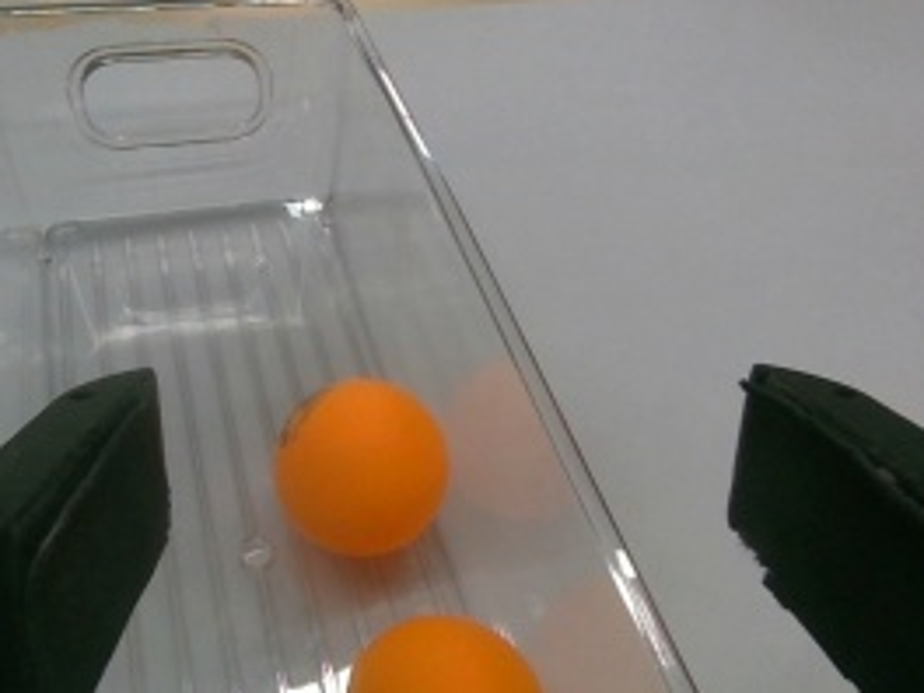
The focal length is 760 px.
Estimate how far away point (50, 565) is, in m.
0.067
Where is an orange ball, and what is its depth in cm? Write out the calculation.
Location: (362, 453)
Endpoints: (360, 379), (360, 554)
Apparent size = 554 - 379 = 175 px
Real size ~ 3.9 cm
Depth = focal length * real size / apparent size = 760 * 3.9 / 175 = 16.9 cm
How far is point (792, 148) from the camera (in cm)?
31.3
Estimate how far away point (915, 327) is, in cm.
25.9
